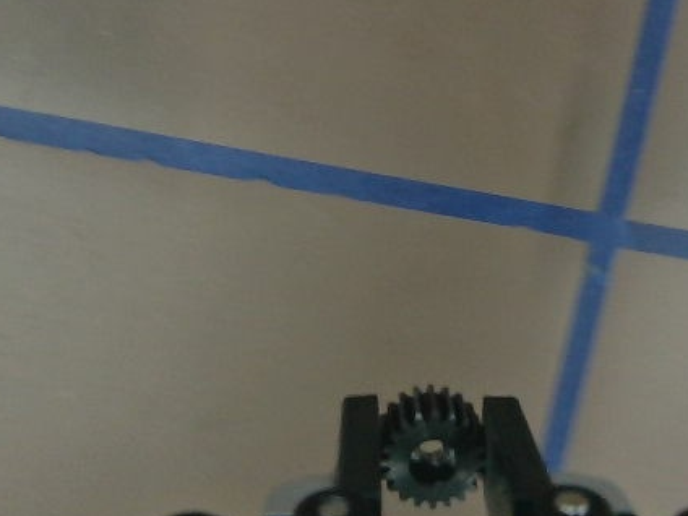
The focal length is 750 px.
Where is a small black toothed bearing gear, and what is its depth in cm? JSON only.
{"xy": [430, 429], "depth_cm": 14.8}
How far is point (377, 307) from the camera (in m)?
0.25
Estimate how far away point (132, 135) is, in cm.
23.7
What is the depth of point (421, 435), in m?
0.15
